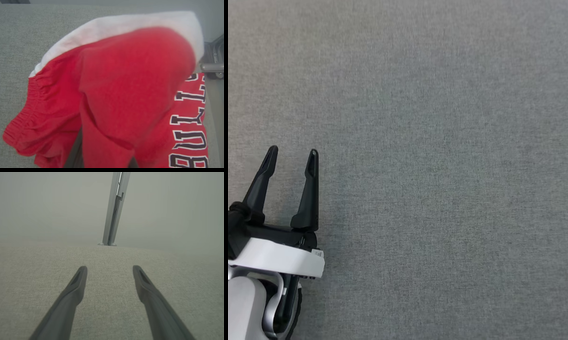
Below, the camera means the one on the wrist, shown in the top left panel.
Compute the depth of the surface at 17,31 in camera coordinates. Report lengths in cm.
22.2
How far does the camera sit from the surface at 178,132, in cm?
15.7
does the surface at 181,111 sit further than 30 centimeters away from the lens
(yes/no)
No.
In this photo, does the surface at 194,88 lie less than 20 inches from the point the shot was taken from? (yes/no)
Yes.
